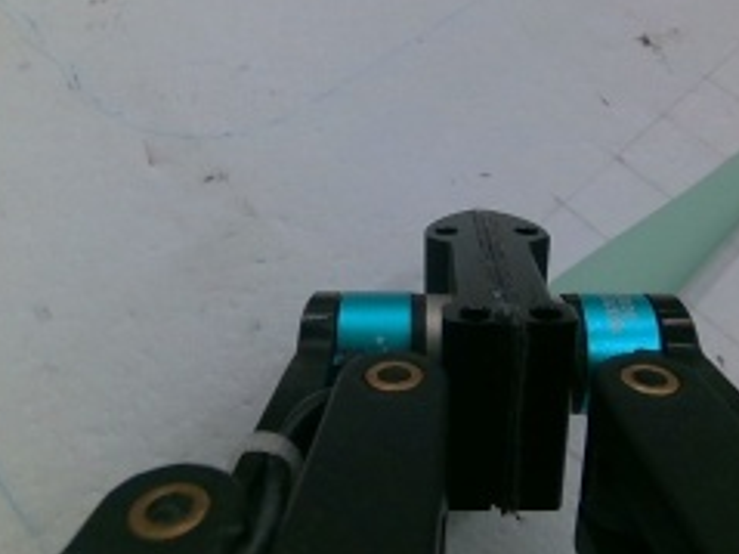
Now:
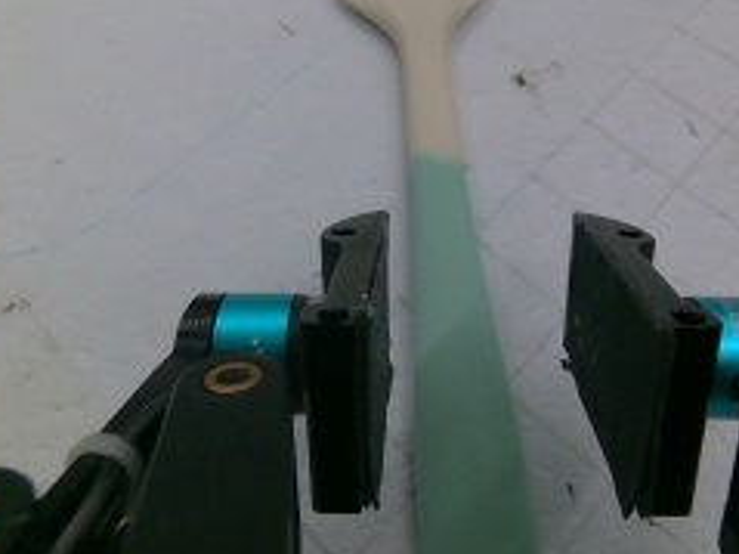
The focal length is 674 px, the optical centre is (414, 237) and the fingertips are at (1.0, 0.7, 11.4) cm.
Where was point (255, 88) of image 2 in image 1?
[414, 26]
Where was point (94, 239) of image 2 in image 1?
[281, 131]
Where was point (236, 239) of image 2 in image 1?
[410, 143]
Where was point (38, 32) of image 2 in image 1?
out of view
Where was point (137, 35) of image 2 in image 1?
out of view
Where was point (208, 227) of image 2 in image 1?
[384, 131]
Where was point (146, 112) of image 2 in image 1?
[320, 37]
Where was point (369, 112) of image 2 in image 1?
[516, 54]
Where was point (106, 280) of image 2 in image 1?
[295, 164]
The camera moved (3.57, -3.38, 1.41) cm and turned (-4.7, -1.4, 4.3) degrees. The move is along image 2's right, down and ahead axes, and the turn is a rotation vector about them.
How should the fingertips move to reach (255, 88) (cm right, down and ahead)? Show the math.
Match in image 1: (414, 26)
Lens distortion: small
Corrected for the turn = (414, 26) rotated by (4.7, 1.4, -4.3) degrees = (412, -36)
Disparity in x = 412 - 255 = 157 px
Pixels from centre = 412 - 414 = -2 px
Depth = (focal length * move right - pixels from centre * move ahead) / disparity = (674 * 3.57 - (-2) * 1.41) / 157 = (2406.18 - (-2.82)) / 157 = 2409 / 157 = 15.3 cm
Right of the camera = (x - centre x) * depth / focal length = (255 - 414) * 15.3 / 674 = -3.6 cm
Down from the camera = (y - centre y) * depth / focal length = (88 - 237) * 15.3 / 674 = -3.4 cm
From the fingertips = (right, down, depth) - fingertips = (-3.6, -3.4, 15.3) - (1.0, 0.7, 11.4) = (-4.6, -4.1, 3.9) cm
Between the fingers? no
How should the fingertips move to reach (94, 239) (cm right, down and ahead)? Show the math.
Match in image 1: (281, 131)
Lens distortion: small
Corrected for the turn = (281, 131) rotated by (4.7, 1.4, -4.3) degrees = (286, 84)
Disparity in x = 286 - 94 = 192 px
Pixels from centre = 286 - 414 = -128 px
Depth = (focal length * move right - pixels from centre * move ahead) / disparity = (674 * 3.57 - (-128) * 1.41) / 192 = (2406.18 - (-180.48)) / 192 = 2586.66 / 192 = 13.5 cm
Right of the camera = (x - centre x) * depth / focal length = (94 - 414) * 13.5 / 674 = -6.4 cm
Down from the camera = (y - centre y) * depth / focal length = (239 - 237) * 13.5 / 674 = 0.0 cm
From the fingertips = (right, down, depth) - fingertips = (-6.4, 0.0, 13.5) - (1.0, 0.7, 11.4) = (-7.4, -0.7, 2.1) cm
Between the fingers? no
